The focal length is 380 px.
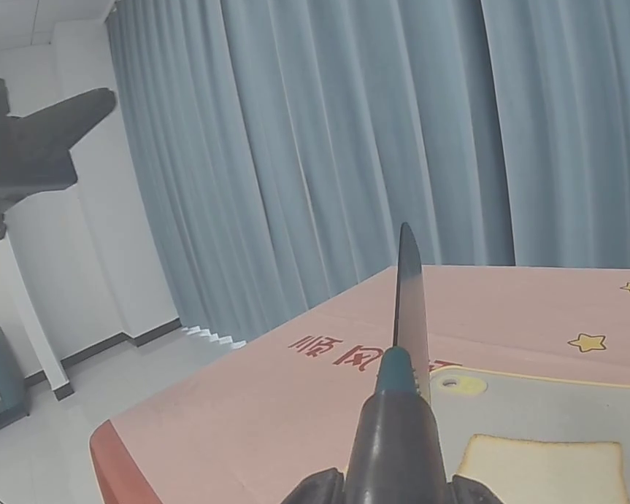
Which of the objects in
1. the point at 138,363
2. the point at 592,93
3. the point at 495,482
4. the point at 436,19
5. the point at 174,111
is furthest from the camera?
the point at 138,363

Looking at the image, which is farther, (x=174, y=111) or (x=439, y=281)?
(x=174, y=111)

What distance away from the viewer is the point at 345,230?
1.541 metres

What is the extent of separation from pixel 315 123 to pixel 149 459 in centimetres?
138.9

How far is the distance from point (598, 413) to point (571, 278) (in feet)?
0.993

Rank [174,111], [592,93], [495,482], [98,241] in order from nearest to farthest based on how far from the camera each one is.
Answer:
[495,482]
[592,93]
[174,111]
[98,241]

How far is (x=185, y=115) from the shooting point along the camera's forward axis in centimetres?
226.1

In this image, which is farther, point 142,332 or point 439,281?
point 142,332

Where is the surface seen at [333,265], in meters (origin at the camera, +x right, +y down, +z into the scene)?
(0.078, 0.060, 1.659)

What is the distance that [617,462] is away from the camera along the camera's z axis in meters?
0.153

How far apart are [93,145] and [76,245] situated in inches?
33.74

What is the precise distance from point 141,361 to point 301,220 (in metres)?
2.042

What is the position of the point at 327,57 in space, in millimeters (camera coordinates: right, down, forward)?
(25, -724, 1351)

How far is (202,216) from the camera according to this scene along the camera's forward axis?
2.427 meters

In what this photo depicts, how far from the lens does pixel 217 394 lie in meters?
0.412

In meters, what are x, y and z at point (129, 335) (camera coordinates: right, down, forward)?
(-1.721, 0.733, 3.356)

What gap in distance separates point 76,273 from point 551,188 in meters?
3.600

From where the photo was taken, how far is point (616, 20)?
667 mm

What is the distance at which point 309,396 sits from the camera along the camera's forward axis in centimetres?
35.8

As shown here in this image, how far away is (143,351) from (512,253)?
121.02 inches

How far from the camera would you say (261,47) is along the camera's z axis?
1.597m

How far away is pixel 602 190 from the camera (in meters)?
0.788

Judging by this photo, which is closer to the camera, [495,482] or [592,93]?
[495,482]
